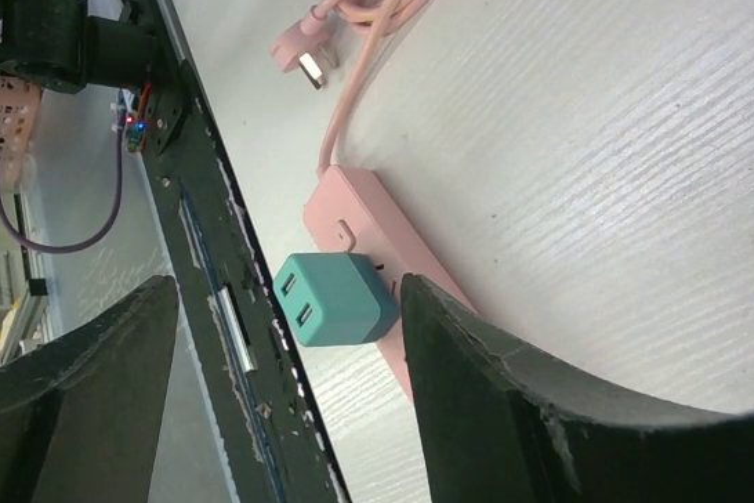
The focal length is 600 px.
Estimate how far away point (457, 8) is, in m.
0.293
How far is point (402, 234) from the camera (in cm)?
30.1
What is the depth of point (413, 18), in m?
0.316
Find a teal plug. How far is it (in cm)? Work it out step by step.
Location: (337, 304)
Edge pixels: (336, 253), (336, 344)
Apparent size = 344 - 253 = 91 px
Real size ≈ 4.3 cm
Depth = focal length * real size / apparent size = 600 * 4.3 / 91 = 28.4 cm
